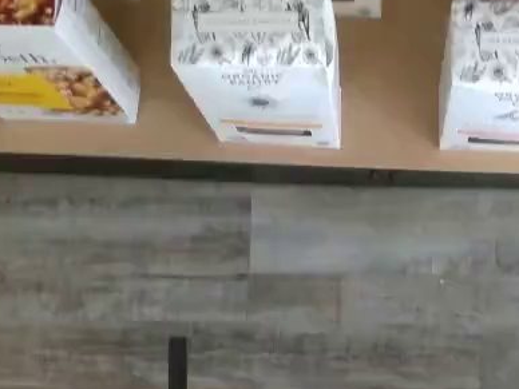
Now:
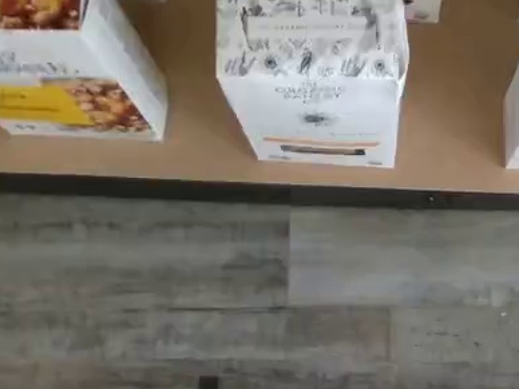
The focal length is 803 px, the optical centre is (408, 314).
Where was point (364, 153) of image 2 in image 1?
[311, 133]
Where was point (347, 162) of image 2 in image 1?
[297, 142]
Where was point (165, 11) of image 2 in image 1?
[138, 8]
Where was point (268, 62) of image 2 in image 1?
[214, 52]
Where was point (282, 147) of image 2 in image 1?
[238, 129]
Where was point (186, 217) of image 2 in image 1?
[159, 194]
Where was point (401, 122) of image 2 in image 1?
[347, 108]
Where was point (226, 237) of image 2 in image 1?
[195, 212]
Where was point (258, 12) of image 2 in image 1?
[207, 9]
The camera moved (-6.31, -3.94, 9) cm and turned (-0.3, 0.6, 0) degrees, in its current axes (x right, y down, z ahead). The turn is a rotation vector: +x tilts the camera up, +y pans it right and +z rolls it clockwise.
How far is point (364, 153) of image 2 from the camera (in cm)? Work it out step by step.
Same point in image 1: (311, 133)
Lens distortion: small
Corrected for the turn = (311, 133) rotated by (0.3, -0.6, 0) degrees = (302, 128)
Disparity in x = 302 − 364 = -62 px
Pixels from centre = 302 − 408 = -106 px
Depth = (focal length × move right − pixels from centre × move ahead) ÷ disparity = (803 × (-6.31) − (-106) × 9) ÷ (-62) = (-5066.93 − (-954)) ÷ (-62) = -4112.93 ÷ (-62) = 66.3 cm
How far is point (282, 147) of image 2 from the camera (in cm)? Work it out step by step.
Same point in image 1: (238, 129)
Lens distortion: small
Corrected for the turn = (238, 129) rotated by (0.3, -0.6, 0) degrees = (229, 124)
Disparity in x = 229 − 282 = -53 px
Pixels from centre = 229 − 408 = -179 px
Depth = (focal length × move right − pixels from centre × move ahead) ÷ disparity = (803 × (-6.31) − (-179) × 9) ÷ (-53) = (-5066.93 − (-1611)) ÷ (-53) = -3455.93 ÷ (-53) = 65.2 cm
